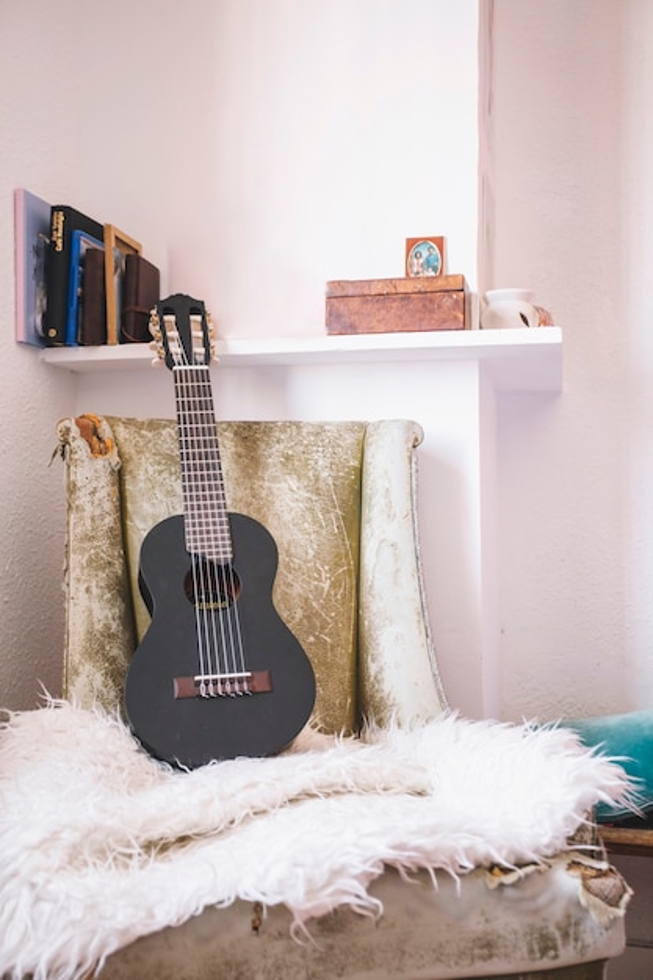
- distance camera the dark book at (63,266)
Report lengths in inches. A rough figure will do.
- 93 inches
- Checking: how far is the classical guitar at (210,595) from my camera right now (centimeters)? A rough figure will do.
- 208 centimeters
